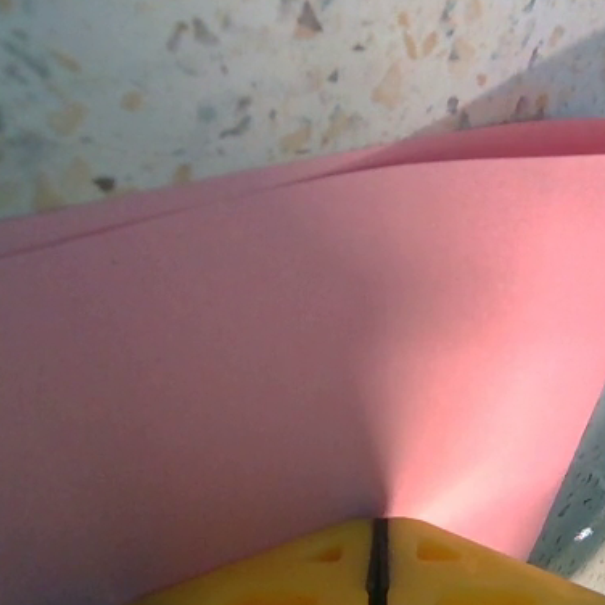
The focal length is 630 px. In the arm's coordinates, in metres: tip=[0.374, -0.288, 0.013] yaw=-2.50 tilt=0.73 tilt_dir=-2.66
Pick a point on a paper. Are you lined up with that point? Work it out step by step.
Paper: at (127, 393)
Where the gripper would land if lowered straight down: (376, 549)
Offset right in the image ≈ -0.028 m
Offset up in the image ≈ 0.046 m
Image right, in the arm's axes = (cos(yaw), sin(yaw)) = (cos(-2.50), sin(-2.50)) = (-0.801, -0.598)
Image up, in the arm's axes = (-sin(yaw), cos(yaw)) = (0.598, -0.801)
Move = offset right * image right + offset up * image up = -0.028 * (-0.801, -0.598) + 0.046 * (0.598, -0.801) = (0.050, -0.020) m
Goal = tip + move = (0.374, -0.288) + (0.050, -0.020) = (0.424, -0.308) m
Length of the move = sqrt(0.050^2 + (-0.020)^2) = 0.054 m
Lined up (within 0.02 m)? 0.054 >= 0.02, so no
